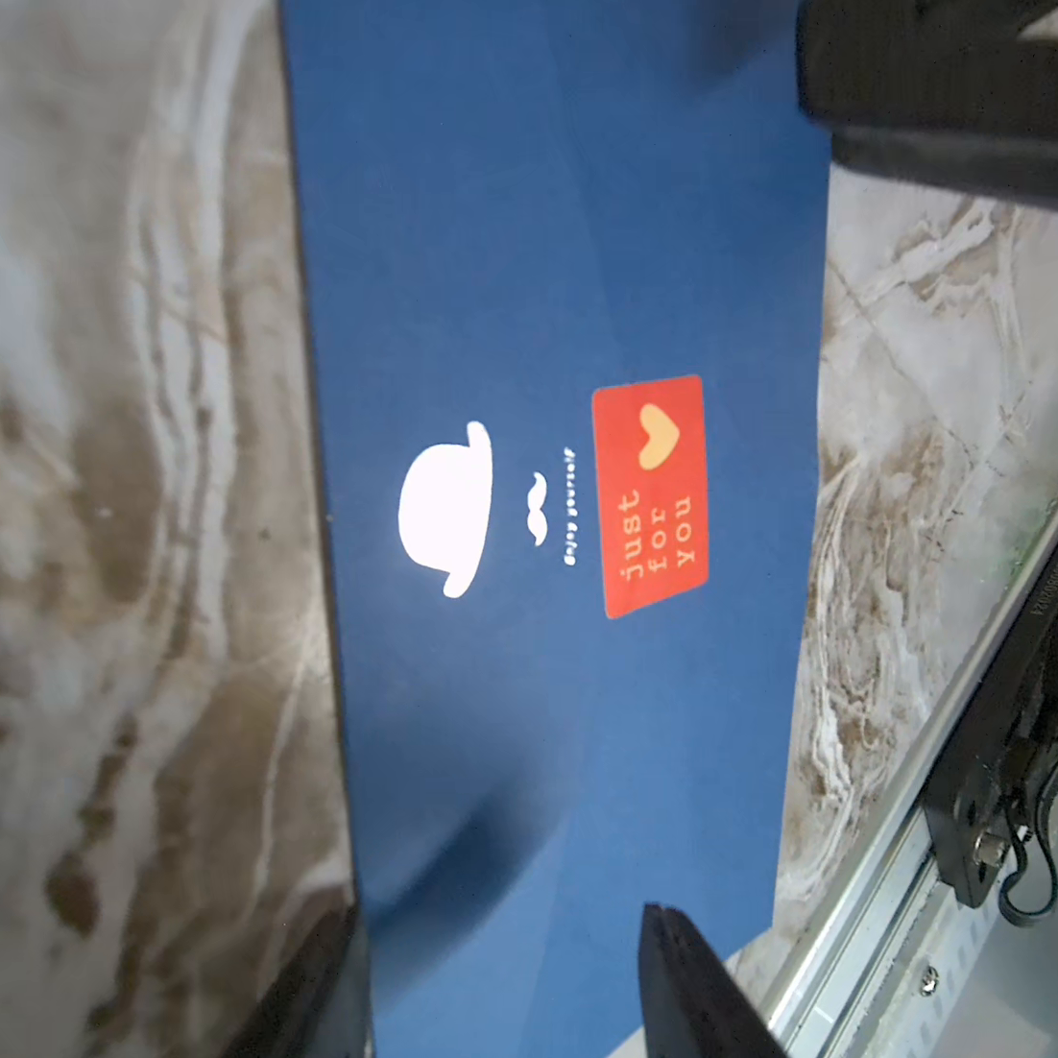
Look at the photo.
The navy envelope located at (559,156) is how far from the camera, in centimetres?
9.3 centimetres.
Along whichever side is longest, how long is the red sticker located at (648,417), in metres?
0.037 metres.
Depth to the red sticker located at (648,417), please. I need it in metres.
0.111 metres.
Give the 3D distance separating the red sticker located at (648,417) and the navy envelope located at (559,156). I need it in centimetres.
4.0 centimetres.
